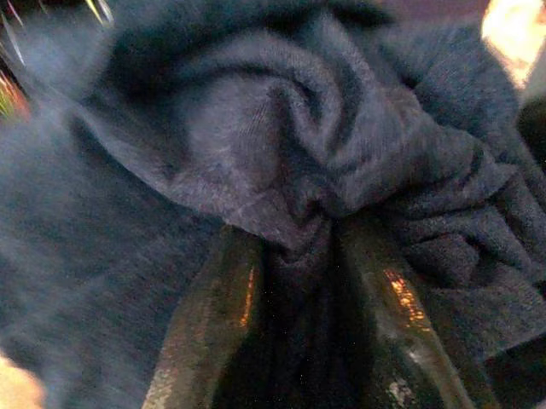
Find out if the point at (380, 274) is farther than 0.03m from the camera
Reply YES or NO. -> YES
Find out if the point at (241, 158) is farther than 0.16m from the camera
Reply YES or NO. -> NO
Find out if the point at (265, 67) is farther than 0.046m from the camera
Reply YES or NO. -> YES
